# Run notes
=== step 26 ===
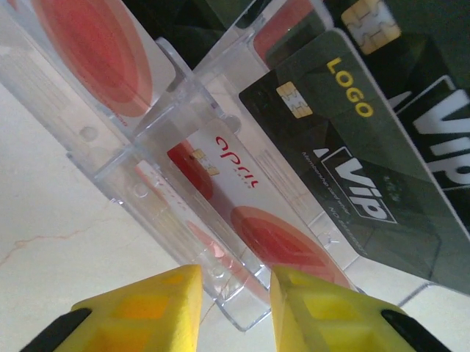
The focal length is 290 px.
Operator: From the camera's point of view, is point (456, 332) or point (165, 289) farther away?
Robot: Point (456, 332)
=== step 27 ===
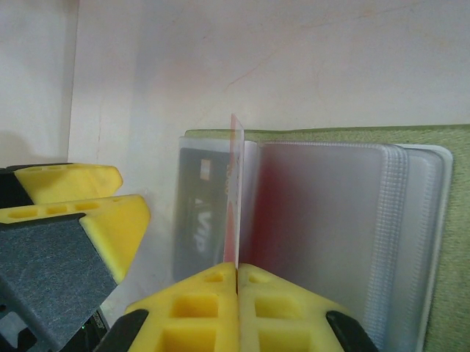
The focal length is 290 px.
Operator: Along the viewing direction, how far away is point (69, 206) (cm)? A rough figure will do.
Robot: Around 13 cm
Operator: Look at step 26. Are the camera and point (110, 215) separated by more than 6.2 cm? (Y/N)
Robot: Y
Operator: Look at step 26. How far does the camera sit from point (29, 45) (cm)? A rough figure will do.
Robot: Around 13 cm
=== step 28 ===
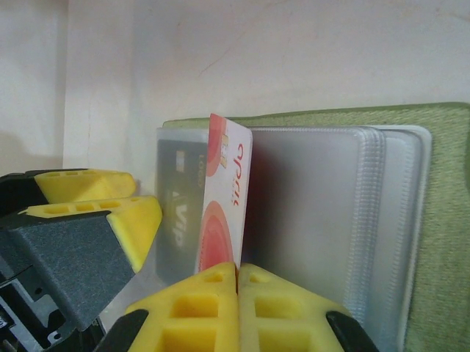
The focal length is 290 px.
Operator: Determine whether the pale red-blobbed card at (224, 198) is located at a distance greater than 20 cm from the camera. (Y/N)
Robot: N
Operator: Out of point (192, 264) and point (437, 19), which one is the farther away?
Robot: Point (192, 264)
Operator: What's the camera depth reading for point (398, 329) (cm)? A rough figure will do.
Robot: Around 7 cm
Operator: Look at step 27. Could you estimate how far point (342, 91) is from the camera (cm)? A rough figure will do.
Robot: Around 11 cm
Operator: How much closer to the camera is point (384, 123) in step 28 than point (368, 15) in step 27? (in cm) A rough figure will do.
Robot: 2 cm
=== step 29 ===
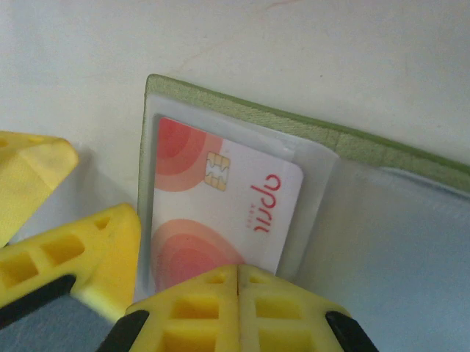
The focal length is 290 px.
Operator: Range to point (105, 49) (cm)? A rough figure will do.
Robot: Around 13 cm
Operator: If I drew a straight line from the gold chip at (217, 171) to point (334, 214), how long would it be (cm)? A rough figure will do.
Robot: Around 4 cm
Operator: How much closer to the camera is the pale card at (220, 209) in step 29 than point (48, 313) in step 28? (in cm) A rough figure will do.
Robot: 4 cm
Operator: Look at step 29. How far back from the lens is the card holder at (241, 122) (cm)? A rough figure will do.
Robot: Around 9 cm
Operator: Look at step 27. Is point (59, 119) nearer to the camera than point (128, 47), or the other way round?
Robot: Point (128, 47)
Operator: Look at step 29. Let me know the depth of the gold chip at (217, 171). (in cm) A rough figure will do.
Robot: Around 9 cm
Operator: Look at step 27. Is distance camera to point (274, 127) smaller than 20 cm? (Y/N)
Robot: Y
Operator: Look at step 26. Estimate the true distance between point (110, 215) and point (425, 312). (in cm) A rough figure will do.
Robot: Around 21 cm
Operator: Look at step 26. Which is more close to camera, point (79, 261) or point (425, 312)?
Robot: Point (79, 261)
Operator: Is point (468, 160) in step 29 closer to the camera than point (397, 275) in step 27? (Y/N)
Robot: Y
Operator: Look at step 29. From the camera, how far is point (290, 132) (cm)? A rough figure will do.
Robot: Around 8 cm
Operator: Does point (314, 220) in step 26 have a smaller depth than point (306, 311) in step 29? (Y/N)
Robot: N
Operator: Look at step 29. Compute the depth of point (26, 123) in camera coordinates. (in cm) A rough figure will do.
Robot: Around 19 cm
